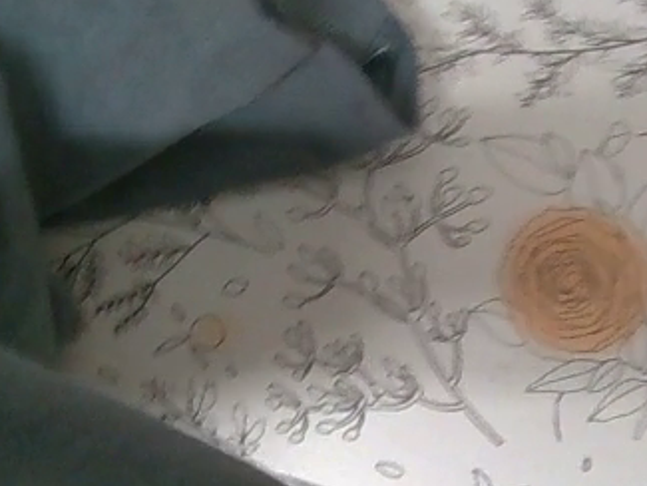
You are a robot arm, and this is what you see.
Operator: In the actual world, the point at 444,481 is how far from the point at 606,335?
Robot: ~5.6 cm
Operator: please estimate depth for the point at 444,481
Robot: ~19.4 cm
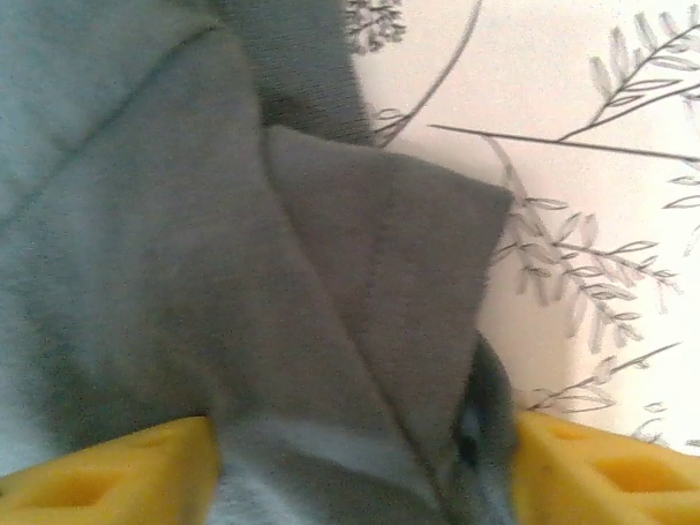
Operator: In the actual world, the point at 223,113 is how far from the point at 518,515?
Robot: ~9.5 cm
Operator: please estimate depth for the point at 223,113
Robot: ~8.6 cm
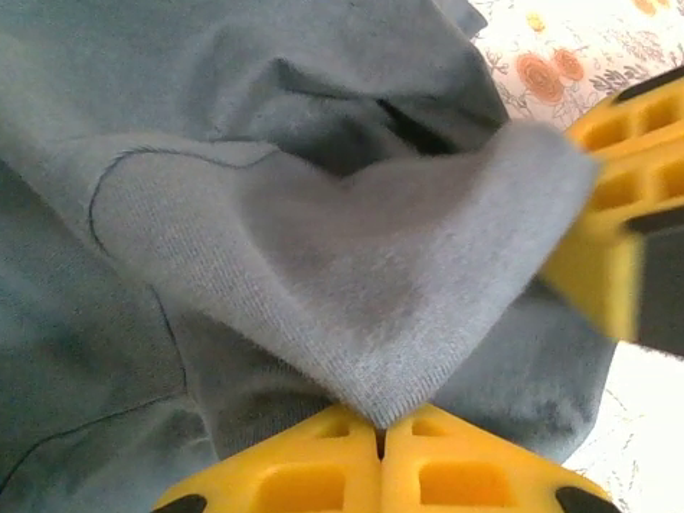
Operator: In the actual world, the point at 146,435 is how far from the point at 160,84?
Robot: ~10.1 cm
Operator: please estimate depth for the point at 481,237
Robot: ~9.2 cm
